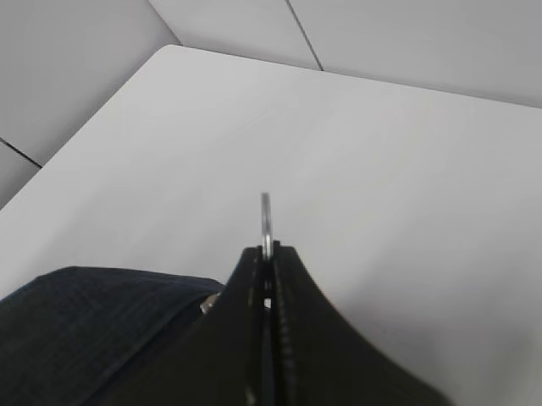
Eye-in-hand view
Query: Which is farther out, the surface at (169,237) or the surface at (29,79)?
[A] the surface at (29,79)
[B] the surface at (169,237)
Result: A
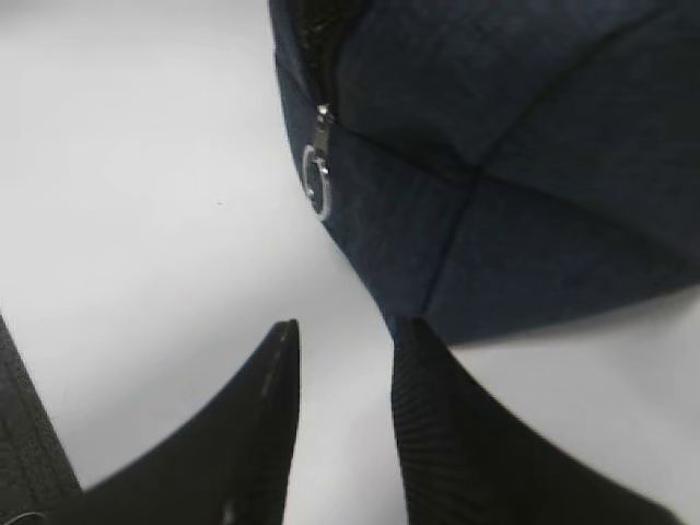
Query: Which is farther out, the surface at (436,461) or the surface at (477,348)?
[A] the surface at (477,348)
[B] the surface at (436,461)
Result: A
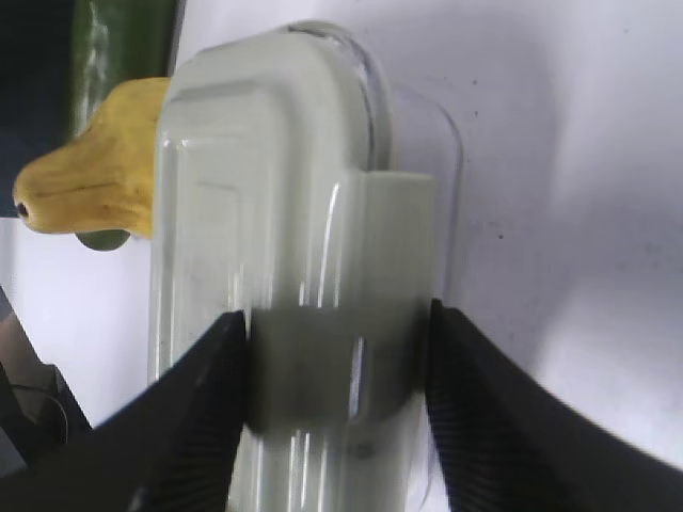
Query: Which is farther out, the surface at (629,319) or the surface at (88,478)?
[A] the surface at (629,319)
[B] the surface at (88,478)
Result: A
